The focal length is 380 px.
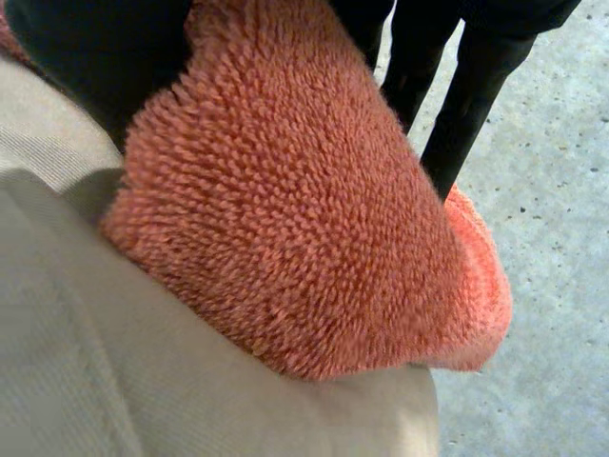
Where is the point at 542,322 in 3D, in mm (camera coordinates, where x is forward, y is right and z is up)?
(463, 301, -121)

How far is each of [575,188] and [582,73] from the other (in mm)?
169

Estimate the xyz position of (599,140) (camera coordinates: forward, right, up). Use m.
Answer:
(0.496, 0.399, 0.114)

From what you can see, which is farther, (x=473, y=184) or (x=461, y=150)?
(x=473, y=184)

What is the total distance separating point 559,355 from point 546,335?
0.026 m

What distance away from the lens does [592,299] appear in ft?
1.510

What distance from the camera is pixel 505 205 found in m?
0.496

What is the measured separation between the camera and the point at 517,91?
523 mm

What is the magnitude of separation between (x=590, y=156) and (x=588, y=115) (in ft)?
0.193

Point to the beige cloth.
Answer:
(115, 361)

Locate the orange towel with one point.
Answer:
(286,209)

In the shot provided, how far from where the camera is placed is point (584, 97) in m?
0.510

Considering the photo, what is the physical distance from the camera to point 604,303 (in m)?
0.458

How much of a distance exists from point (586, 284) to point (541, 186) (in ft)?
0.441

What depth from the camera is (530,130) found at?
510 mm

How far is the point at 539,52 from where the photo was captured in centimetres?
53.1

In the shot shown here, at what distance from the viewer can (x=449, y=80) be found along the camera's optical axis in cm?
53.7

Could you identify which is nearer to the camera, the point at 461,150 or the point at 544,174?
the point at 461,150
